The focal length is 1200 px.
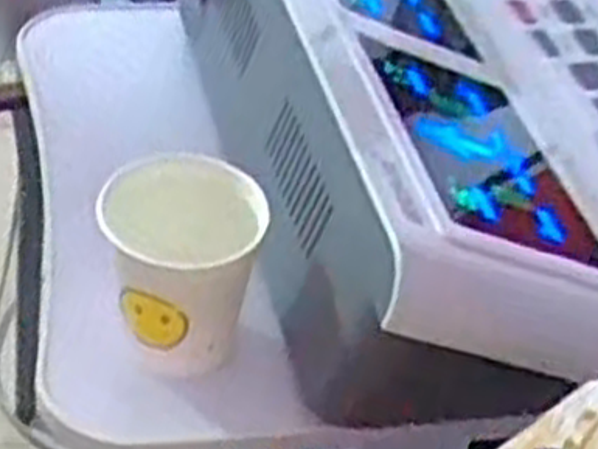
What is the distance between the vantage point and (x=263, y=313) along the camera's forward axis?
0.537 metres

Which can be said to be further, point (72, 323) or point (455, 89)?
point (455, 89)

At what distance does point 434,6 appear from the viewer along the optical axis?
64.2 centimetres

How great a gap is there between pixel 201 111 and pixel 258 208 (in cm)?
17.8

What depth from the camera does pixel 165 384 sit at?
50.2cm

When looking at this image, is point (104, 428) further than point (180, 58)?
No

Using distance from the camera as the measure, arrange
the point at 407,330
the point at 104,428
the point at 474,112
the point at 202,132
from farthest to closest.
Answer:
1. the point at 202,132
2. the point at 474,112
3. the point at 104,428
4. the point at 407,330

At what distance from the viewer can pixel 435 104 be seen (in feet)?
1.789

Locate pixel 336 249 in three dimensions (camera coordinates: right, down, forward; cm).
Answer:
(1.6, 1.1, 50.9)

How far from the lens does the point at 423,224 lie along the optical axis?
449mm

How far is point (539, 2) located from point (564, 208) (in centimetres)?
23.5

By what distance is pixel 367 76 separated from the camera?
20.26 inches

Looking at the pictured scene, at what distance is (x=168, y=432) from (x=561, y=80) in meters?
0.302

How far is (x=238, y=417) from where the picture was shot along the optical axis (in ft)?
1.632

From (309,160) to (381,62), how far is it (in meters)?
0.075

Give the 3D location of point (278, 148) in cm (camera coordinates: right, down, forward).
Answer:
(-0.9, -3.4, 54.3)

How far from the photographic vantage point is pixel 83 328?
1.655 feet

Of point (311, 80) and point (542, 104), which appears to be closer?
point (311, 80)

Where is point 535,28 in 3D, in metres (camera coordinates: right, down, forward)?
(0.133, -0.111, 0.700)

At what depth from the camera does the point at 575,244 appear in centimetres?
50.5

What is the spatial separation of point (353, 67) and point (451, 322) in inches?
5.05

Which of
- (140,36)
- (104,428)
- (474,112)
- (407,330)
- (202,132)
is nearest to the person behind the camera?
(407,330)
